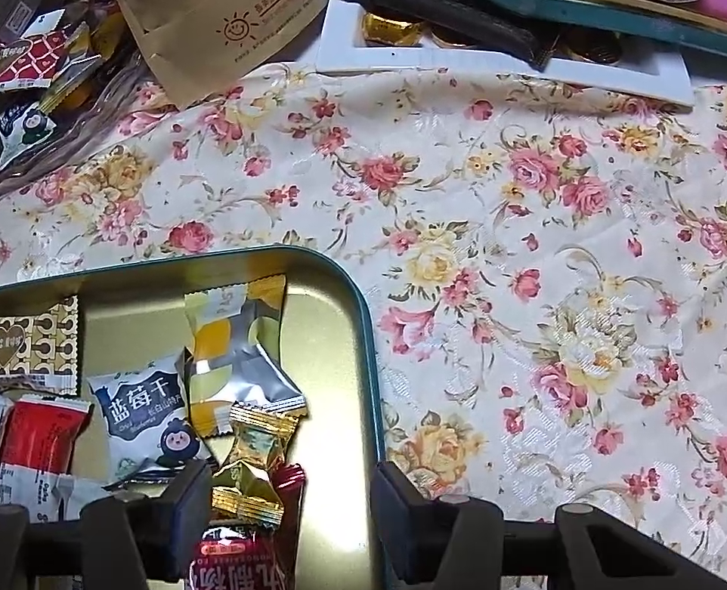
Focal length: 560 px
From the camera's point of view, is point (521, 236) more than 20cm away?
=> yes
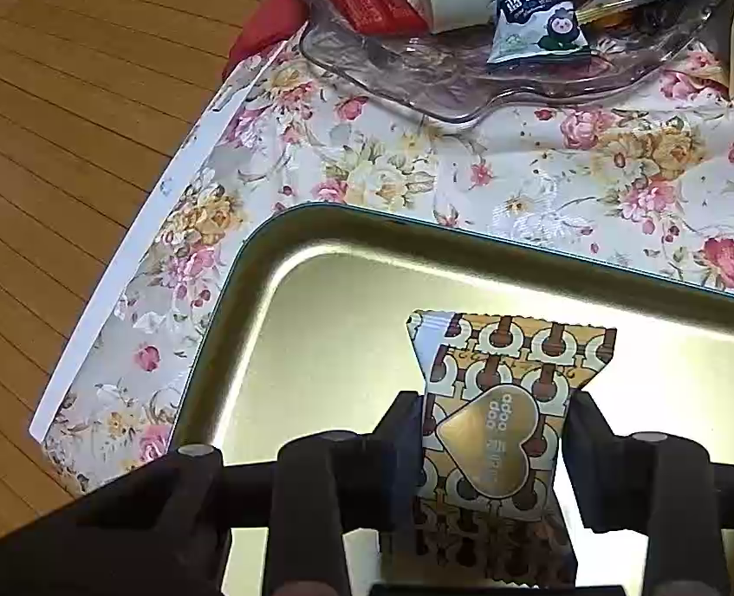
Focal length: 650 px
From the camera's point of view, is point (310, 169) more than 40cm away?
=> no
